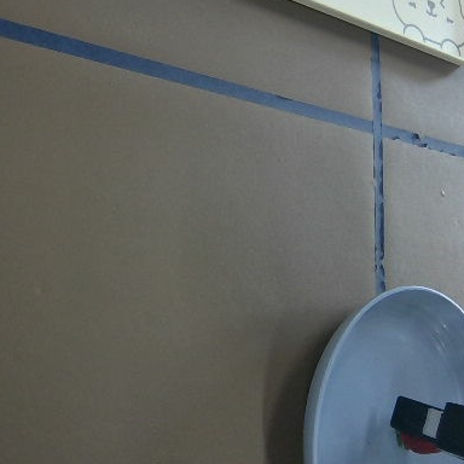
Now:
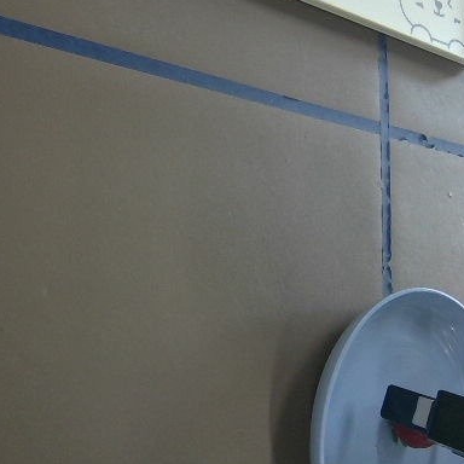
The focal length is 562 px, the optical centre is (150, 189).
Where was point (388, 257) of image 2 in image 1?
[381, 256]
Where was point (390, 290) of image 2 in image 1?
[383, 288]
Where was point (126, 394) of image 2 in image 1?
[119, 392]
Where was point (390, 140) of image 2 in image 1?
[383, 139]
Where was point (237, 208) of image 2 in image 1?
[230, 207]
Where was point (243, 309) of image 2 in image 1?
[236, 308]
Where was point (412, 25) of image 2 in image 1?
[405, 25]
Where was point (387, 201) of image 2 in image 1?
[380, 199]
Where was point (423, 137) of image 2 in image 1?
[416, 136]
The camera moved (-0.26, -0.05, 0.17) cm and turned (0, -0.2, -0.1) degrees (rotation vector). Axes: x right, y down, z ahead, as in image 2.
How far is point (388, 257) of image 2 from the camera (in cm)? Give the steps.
In image 1: (381, 256)
Lens distortion: small
Without the rotation = (381, 256) rotated by (0, 0.2, 0.1) degrees = (383, 257)
Shift in x = 383 - 388 = -5 px, too small to triangulate
Depth ≈ 41.7 cm
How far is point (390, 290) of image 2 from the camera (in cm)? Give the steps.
In image 1: (383, 288)
Lens distortion: small
Without the rotation = (383, 288) rotated by (0, 0.2, 0.1) degrees = (385, 289)
Shift in x = 385 - 390 = -5 px, too small to triangulate
Depth ≈ 41.5 cm
